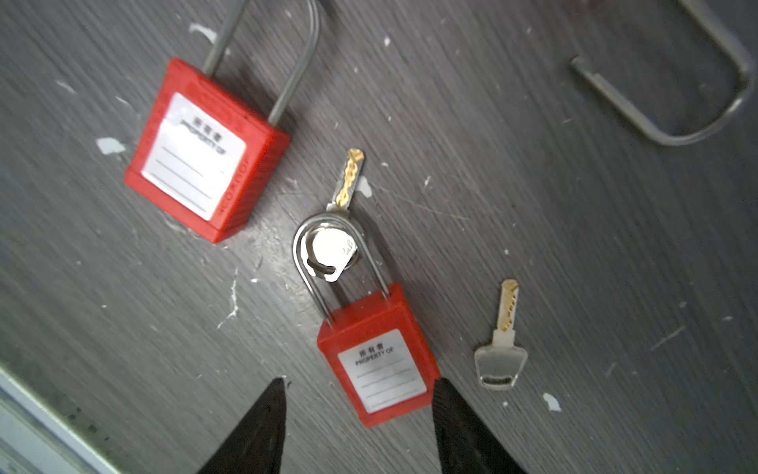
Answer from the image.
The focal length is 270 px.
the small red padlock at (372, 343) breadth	39 mm
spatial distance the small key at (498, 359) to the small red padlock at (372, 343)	64 mm
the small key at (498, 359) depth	124 mm
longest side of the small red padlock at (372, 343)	87 mm
